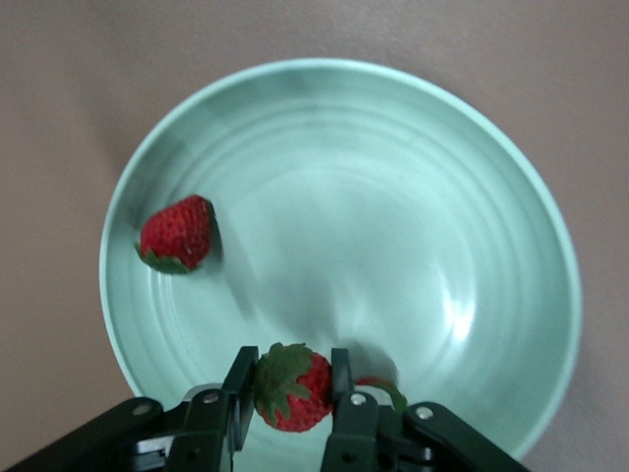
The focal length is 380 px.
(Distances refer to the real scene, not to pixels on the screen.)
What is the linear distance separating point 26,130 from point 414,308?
216 millimetres

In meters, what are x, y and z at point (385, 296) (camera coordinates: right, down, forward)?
(0.031, 0.026, 0.174)

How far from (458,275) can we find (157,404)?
125 mm

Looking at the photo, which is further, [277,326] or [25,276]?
[25,276]

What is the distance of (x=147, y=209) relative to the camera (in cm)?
17.4

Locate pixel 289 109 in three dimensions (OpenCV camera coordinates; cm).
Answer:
(-1.2, -5.4, 15.6)

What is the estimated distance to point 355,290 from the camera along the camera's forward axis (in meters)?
0.177

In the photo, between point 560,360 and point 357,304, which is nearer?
point 560,360

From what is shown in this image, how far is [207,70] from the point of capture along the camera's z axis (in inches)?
6.76

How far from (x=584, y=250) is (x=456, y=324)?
0.060 m

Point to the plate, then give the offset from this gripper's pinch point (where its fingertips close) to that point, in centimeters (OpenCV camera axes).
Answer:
(393, 197), offset (4.3, -8.1, 0.0)

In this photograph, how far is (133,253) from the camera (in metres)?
0.179

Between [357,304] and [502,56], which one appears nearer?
[502,56]

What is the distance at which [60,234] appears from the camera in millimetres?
207

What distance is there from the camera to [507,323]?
0.522 feet

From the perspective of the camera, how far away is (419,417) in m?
0.108

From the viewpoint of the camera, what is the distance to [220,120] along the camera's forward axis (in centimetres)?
15.8

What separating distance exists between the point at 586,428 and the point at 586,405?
0.037 ft
